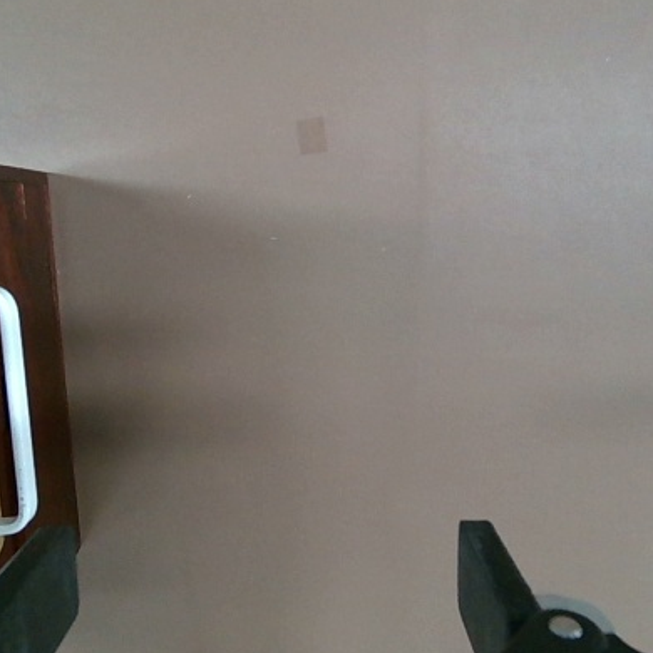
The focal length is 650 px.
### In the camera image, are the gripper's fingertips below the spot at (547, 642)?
no

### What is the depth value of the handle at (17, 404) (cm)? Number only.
45.0

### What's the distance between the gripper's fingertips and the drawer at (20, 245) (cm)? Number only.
41.7

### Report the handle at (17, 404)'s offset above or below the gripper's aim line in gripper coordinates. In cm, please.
7.0 down

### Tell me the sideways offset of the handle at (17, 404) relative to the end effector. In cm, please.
19.1 left

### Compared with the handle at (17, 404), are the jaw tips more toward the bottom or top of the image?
bottom

